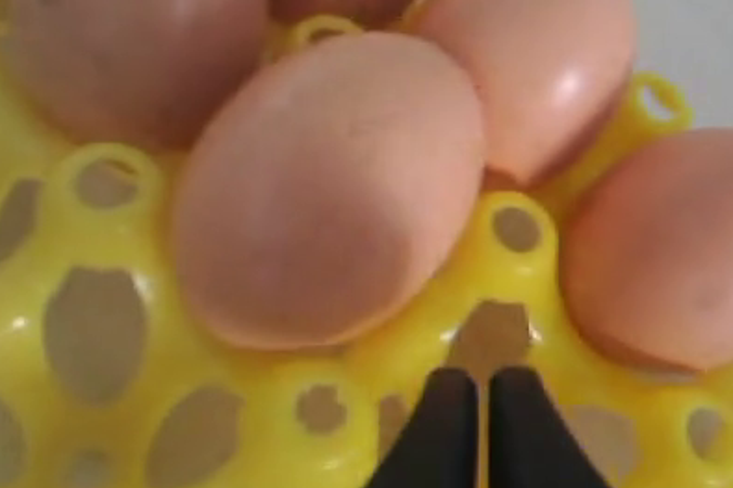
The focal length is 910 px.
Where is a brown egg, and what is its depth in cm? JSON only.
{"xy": [694, 245], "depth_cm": 15.0}
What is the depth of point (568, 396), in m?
0.156
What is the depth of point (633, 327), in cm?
15.5
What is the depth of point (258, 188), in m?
0.123
